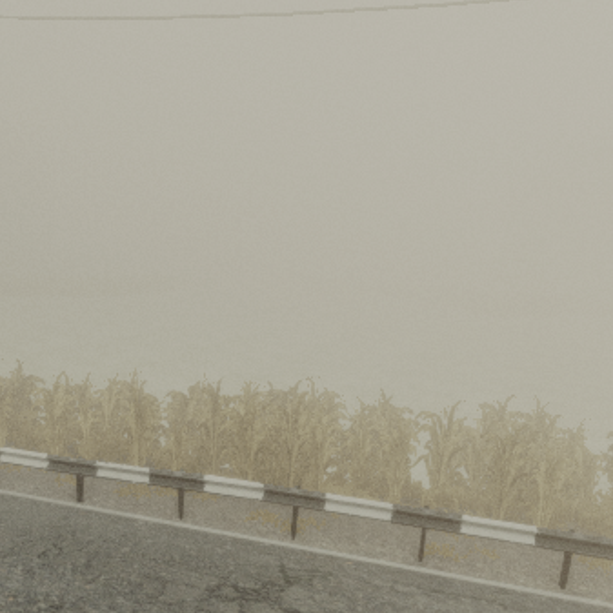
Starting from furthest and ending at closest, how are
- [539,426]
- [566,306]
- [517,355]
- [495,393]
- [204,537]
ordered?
1. [566,306]
2. [517,355]
3. [495,393]
4. [539,426]
5. [204,537]

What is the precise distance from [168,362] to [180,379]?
3690 mm

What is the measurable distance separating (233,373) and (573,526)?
1703cm

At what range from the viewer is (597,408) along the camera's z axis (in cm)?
2354

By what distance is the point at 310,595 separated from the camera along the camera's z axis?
7282 mm

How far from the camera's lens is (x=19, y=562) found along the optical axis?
285 inches

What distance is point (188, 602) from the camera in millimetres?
6762

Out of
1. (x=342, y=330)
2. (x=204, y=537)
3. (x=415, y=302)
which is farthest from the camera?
(x=415, y=302)

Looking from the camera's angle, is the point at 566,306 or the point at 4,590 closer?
the point at 4,590

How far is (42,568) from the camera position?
23.5 feet

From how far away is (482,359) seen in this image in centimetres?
3408

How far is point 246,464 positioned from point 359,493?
7.55 feet

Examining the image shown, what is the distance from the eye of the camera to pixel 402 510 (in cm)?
862

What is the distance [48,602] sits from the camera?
642 cm

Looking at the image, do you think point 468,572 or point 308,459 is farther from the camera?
point 308,459

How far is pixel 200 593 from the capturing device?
701 centimetres

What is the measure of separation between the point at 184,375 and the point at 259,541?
54.2 ft

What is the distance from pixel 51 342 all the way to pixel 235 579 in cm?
2648

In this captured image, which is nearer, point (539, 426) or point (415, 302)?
point (539, 426)

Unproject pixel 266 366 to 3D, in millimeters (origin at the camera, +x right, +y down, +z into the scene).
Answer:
(-2032, 3021, 28065)
